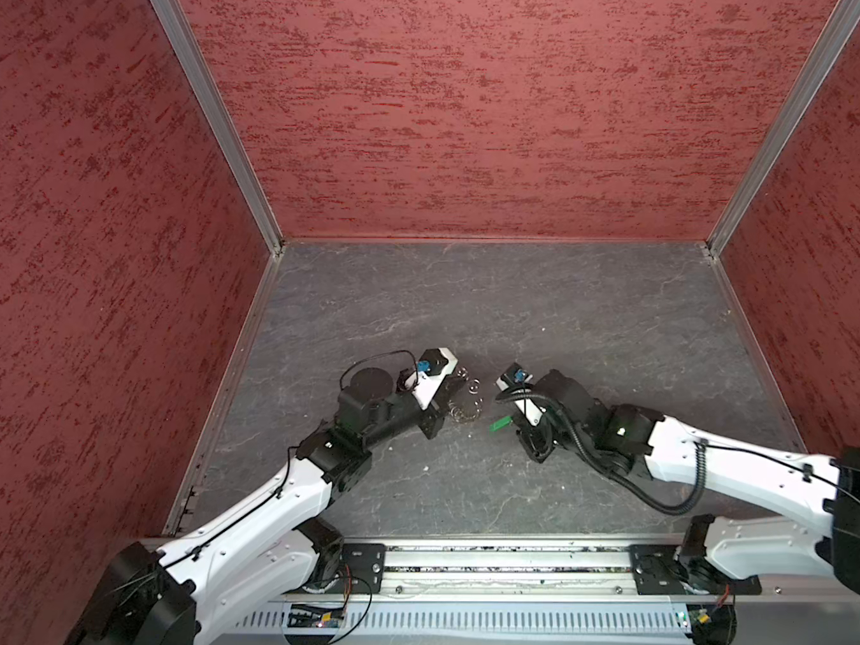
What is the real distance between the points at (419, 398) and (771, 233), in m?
0.894
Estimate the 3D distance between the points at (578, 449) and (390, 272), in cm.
72.7
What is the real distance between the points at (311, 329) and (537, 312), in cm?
52.6
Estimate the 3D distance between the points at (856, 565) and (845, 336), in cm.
54.1
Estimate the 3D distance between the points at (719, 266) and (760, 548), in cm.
86.0
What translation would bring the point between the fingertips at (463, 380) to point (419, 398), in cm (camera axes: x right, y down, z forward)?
-6.4, 0.9, -8.2
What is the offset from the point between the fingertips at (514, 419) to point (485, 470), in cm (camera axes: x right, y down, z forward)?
-5.1, 10.9, 5.0
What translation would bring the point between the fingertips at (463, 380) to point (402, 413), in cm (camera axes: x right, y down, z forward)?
-8.6, 2.7, -10.3
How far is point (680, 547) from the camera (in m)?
0.771
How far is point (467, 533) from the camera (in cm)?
79.2
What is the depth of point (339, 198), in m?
1.167
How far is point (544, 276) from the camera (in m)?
1.166
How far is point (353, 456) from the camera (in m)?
0.609
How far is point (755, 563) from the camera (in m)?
0.583
